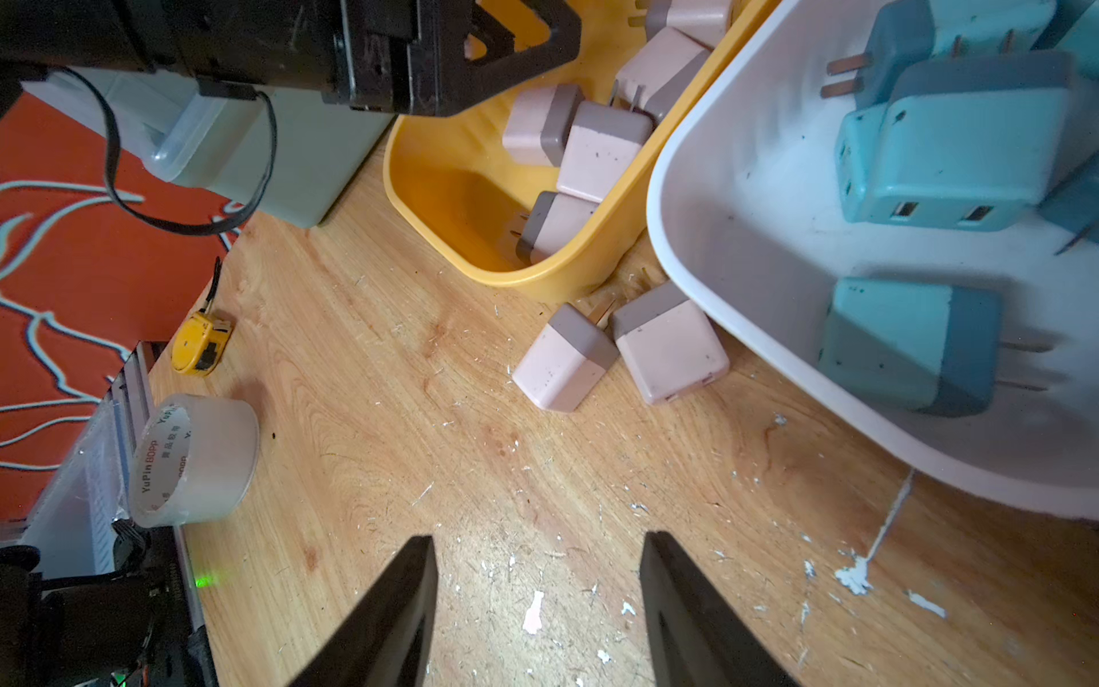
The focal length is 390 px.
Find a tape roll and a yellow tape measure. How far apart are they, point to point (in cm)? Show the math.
Tape roll: pixel (192, 466), depth ≈ 29.2 cm
Yellow tape measure: pixel (204, 332), depth ≈ 38.1 cm
Gap across the image ≈ 11.7 cm
Depth gap = 38.1 − 29.2 = 8.9 cm
Distance = √(gap across the image² + depth gap²) = √(11.7² + 8.9²) = 14.7 cm
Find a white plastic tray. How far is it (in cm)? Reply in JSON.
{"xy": [757, 244], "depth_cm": 19.2}
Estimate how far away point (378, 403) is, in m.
0.282
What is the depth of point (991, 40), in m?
0.133
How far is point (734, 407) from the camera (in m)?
0.181
